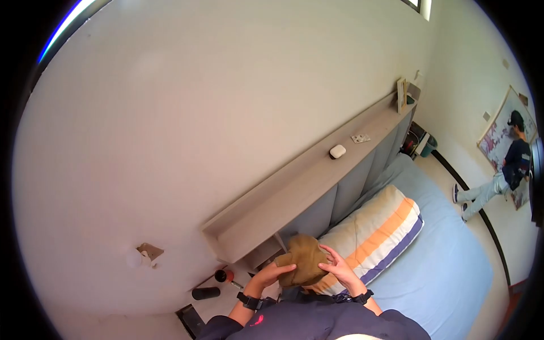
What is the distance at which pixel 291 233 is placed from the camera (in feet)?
1.987

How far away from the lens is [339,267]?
0.419 m

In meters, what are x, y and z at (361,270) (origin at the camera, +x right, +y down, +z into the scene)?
(0.416, 0.438, 0.715)

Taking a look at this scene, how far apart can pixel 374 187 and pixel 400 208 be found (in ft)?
0.852

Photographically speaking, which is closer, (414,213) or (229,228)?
(229,228)

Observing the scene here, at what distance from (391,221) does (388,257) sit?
19.6cm

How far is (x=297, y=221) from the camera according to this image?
59.8 cm

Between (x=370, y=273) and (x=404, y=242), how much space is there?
0.262 metres

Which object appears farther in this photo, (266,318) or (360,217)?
(360,217)

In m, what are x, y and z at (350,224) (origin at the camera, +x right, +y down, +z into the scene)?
(0.382, 0.222, 0.847)

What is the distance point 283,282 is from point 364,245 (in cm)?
50.8

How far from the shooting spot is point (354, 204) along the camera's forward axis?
969mm

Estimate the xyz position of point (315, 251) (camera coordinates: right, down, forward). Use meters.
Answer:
(0.110, 0.198, 0.468)

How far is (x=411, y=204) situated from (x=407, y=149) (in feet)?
2.310

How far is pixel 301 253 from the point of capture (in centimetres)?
45.3

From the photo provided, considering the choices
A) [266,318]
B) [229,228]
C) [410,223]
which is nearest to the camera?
[266,318]

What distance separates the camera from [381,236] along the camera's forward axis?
0.748 m

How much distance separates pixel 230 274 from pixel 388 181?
3.879 feet

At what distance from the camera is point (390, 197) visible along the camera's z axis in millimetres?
841

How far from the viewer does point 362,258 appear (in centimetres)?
72.8

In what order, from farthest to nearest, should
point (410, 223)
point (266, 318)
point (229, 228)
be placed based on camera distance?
point (410, 223) → point (229, 228) → point (266, 318)

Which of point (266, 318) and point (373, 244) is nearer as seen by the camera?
point (266, 318)

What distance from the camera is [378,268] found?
71.7 centimetres
